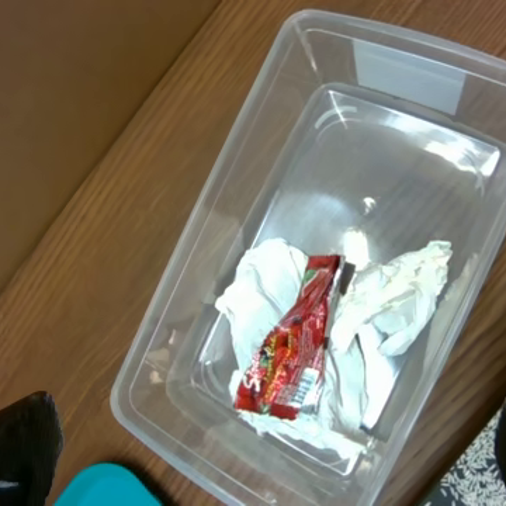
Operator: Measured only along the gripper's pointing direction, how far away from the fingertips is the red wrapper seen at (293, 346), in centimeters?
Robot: 21
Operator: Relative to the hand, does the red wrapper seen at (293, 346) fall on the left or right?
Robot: right
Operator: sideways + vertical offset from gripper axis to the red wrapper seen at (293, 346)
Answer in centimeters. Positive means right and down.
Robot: [1, 14]
